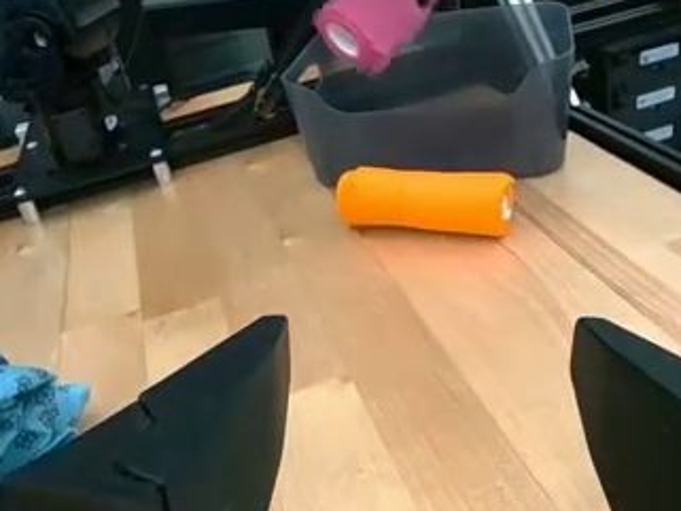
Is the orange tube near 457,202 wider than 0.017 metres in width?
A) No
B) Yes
B
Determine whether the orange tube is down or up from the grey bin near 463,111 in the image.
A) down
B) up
A
